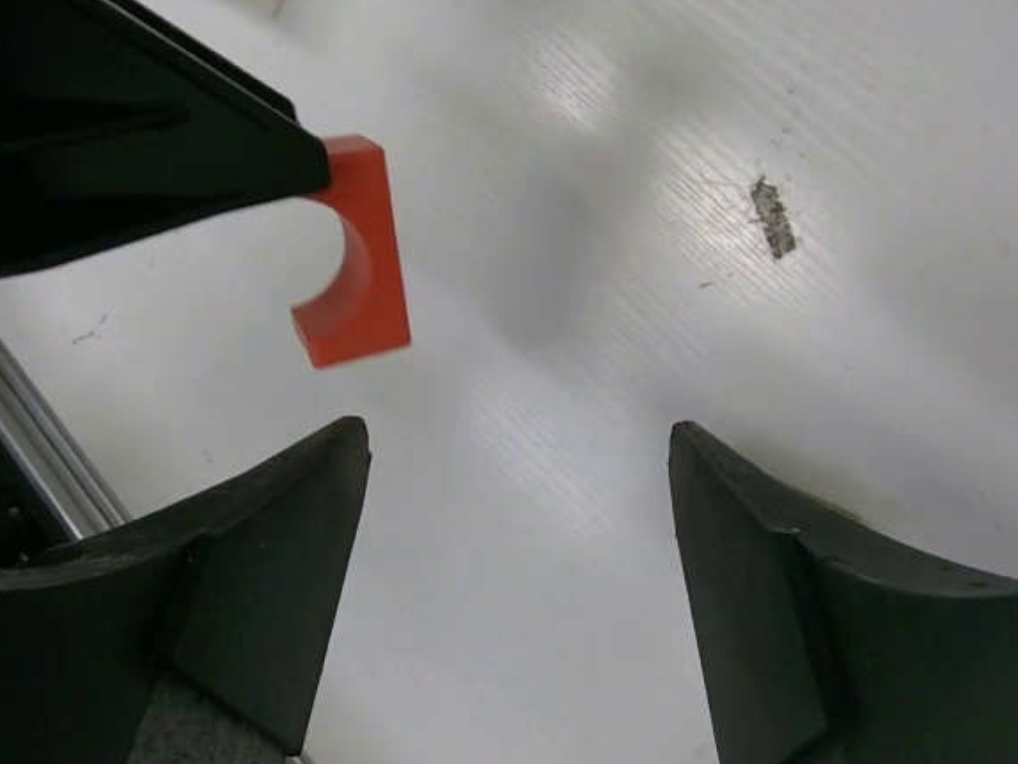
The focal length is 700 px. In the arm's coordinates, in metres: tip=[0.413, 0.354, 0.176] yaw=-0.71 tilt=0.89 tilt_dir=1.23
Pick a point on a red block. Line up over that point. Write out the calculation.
Red block: pixel (359, 270)
Going straight down, the gripper lands at: (680, 372)
Offset right in the image ≈ -0.066 m
Offset up in the image ≈ 0.037 m
Image right, in the arm's axes = (cos(yaw), sin(yaw)) = (cos(-0.71), sin(-0.71)) = (0.758, -0.652)
Image up, in the arm's axes = (-sin(yaw), cos(yaw)) = (0.652, 0.758)
Move = offset right × image right + offset up × image up = -0.066 × (0.758, -0.652) + 0.037 × (0.652, 0.758) = (-0.026, 0.071) m
Target = tip + move = (0.413, 0.354) + (-0.026, 0.071) = (0.387, 0.425) m
Length of the move = √((-0.026)² + 0.071²) = 0.076 m
Already lined up (within 0.02 m)? 0.076 ≥ 0.02, so no
